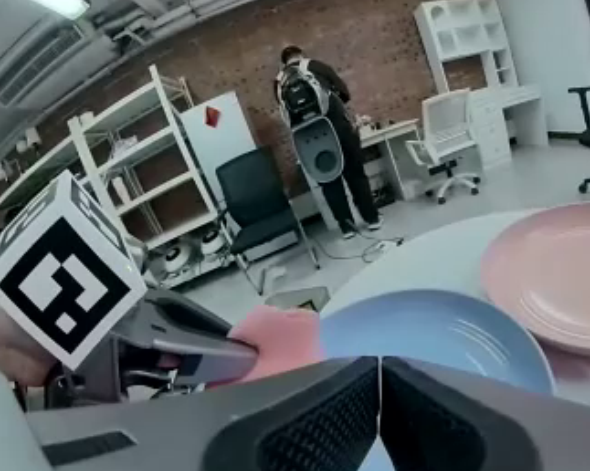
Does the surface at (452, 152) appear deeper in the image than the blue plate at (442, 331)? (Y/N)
Y.
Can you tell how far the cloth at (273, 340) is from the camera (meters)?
~0.24 m.
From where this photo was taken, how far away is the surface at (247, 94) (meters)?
~2.78 m.
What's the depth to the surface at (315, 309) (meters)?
~1.36 m.
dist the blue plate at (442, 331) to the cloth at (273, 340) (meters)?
~0.16 m.
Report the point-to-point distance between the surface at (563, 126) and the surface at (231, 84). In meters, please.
~3.70 m.
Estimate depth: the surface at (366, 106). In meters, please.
~2.75 m.
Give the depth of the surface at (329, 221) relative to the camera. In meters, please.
~2.63 m.
